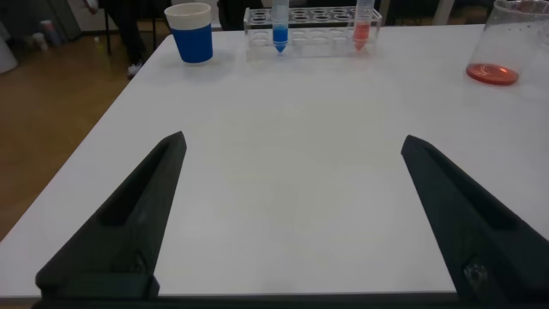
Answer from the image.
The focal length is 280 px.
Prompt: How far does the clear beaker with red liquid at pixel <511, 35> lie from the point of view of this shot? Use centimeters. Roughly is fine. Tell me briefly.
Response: About 38 cm from the camera.

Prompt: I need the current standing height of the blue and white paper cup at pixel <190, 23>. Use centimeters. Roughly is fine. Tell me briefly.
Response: It stands 9 cm high.

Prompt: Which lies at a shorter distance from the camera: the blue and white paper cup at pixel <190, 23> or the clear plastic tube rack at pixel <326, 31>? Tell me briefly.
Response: Should be the blue and white paper cup.

